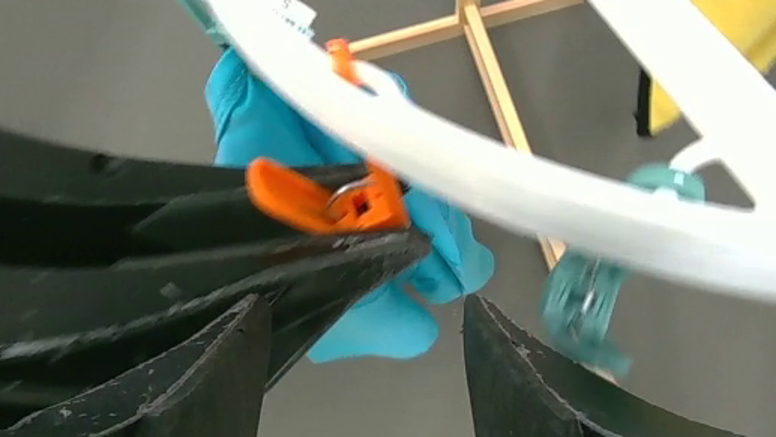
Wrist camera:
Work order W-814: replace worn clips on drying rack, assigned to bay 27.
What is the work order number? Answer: The work order number is W-814.
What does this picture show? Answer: It shows a close view from your gripper of a white rack with coloured clips and items hanging from it, above a grey surface.
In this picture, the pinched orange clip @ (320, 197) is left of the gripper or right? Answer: left
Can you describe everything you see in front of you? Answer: A white curved bar runs across the view, with a blue rubbery glove, an orange clip and a teal clip around it. Dark gripper fingers reach in from the lower edge, and a large black item fills the left side. Behind them are thin wooden strips, a plain grey surface and something yellow in the top right corner.
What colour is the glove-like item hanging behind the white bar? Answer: It is bright blue.
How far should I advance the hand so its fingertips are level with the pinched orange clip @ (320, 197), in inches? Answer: 1.0 in
